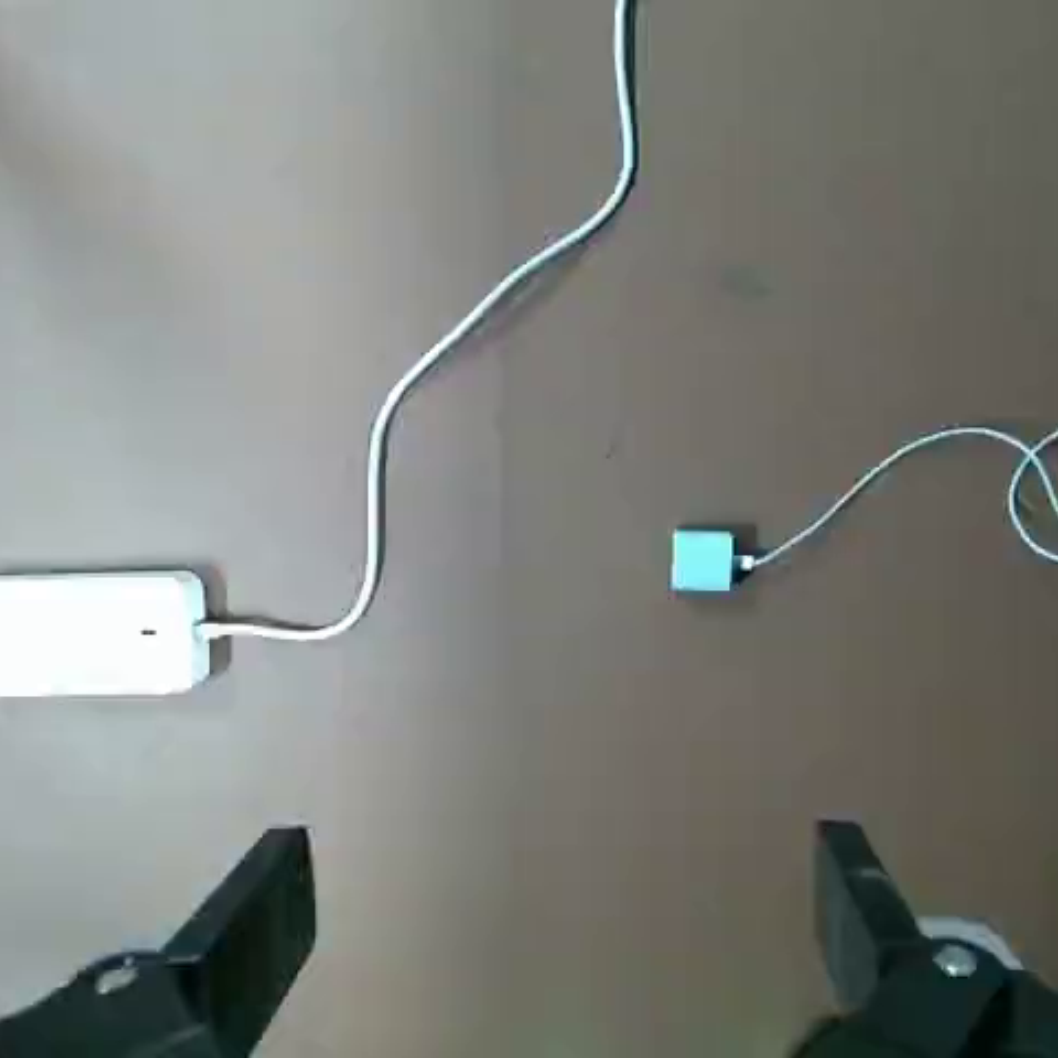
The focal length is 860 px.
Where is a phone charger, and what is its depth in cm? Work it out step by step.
Pixel: (65, 633)
Edge pixels: (74, 573), (77, 695)
Size in pixels = √((77 − 74)² + (695 − 573)²) = 122 px
Physical size ≈ 9.1 cm
Distance from the camera = focal length × physical size / size in pixels = 860 × 9.1 / 122 = 64.1 cm
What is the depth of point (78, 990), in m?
0.10
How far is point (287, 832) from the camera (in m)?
0.14
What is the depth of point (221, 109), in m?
0.60
